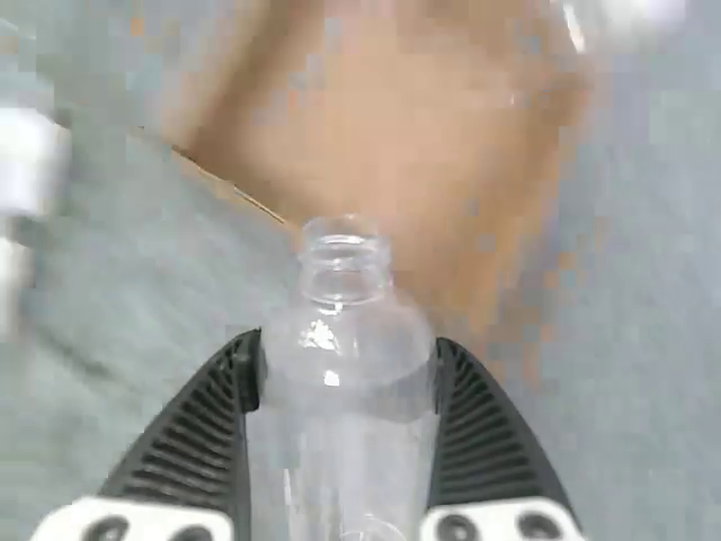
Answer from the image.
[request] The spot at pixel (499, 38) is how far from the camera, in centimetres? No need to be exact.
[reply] 27 cm
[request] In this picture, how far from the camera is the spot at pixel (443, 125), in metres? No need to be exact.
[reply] 0.29 m
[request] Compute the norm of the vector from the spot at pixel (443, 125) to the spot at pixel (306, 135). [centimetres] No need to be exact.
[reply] 8 cm
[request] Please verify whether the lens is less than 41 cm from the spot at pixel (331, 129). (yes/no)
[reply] Yes
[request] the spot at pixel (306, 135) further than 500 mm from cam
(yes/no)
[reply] No
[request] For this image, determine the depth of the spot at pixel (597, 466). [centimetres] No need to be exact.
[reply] 30 cm
